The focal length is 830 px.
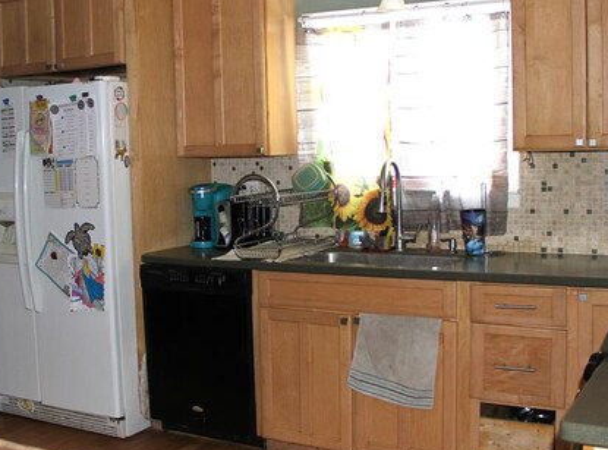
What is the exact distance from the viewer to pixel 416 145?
152 inches

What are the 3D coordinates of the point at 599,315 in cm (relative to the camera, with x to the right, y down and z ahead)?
(107, 33, 300)

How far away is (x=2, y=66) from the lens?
4.39m

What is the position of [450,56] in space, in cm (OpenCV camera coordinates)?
(66, -76, 374)

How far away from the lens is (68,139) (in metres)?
3.89

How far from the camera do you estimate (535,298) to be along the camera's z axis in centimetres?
311

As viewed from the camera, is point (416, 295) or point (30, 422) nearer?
point (416, 295)

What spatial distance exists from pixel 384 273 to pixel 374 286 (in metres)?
0.08

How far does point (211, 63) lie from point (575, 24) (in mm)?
1697

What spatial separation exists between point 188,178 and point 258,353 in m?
1.09

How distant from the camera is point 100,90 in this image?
148 inches

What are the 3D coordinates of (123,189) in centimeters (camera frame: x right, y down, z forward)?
(-84, -16, 389)

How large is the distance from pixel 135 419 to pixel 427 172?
5.96 feet

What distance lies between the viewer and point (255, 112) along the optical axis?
3888 mm

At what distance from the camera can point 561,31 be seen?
125 inches

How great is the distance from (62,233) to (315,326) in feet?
4.35

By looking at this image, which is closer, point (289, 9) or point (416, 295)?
point (416, 295)

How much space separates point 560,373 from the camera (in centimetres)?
308

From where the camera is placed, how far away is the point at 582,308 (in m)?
3.02

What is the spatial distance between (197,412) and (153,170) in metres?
1.17
